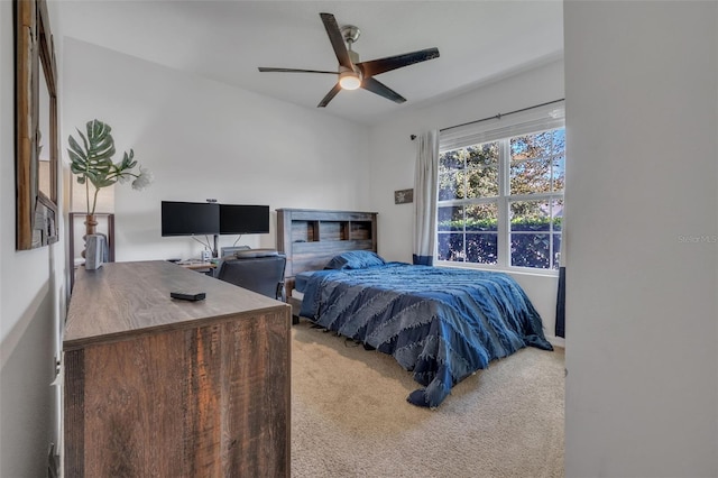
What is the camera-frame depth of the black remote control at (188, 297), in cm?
89.4
